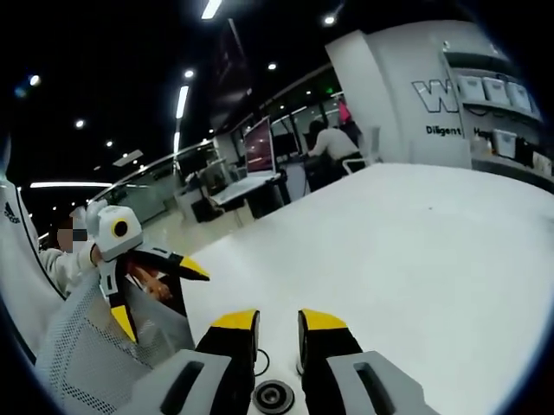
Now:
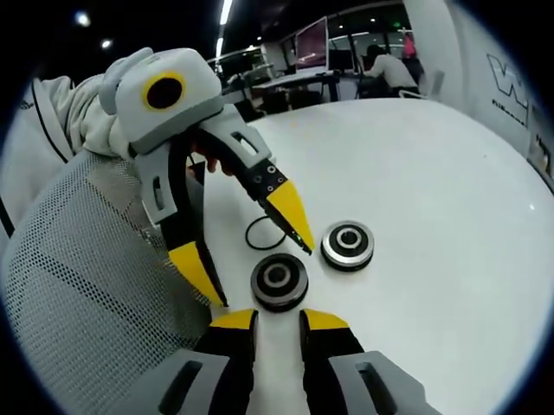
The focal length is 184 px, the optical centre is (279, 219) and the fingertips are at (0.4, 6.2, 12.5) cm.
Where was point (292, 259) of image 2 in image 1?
[279, 384]
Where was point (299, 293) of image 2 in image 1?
[289, 404]
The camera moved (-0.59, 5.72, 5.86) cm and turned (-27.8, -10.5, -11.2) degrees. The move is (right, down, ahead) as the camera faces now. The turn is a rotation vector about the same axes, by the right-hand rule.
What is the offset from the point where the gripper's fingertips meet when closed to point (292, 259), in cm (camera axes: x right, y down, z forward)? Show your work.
Match in image 1: (279, 384)
Lens distortion: too large to triangulate
Depth by eye ≈ 13.5 cm
Right of the camera = (x - centre x) · depth / focal length = (292 - 279) · 13.5 / 184 = 1.0 cm
Down from the camera = (y - centre y) · depth / focal length = (259 - 219) · 13.5 / 184 = 2.9 cm
Offset = (right, down, depth) - fingertips = (1.0, 2.9, 13.5) - (0.4, 6.2, 12.5) = (0.6, -3.3, 1.0) cm
Is that point where the fingertips would close? no
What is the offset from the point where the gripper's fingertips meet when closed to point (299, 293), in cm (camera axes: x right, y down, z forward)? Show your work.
Match in image 1: (289, 404)
Lens distortion: too large to triangulate
Depth by eye ≈ 11.8 cm
Right of the camera ≈ 1.4 cm
Down from the camera ≈ 5.1 cm
Offset = (right, down, depth) - fingertips = (1.4, 5.1, 11.8) - (0.4, 6.2, 12.5) = (1.0, -1.1, -0.7) cm
Is that point where the fingertips would close? maybe
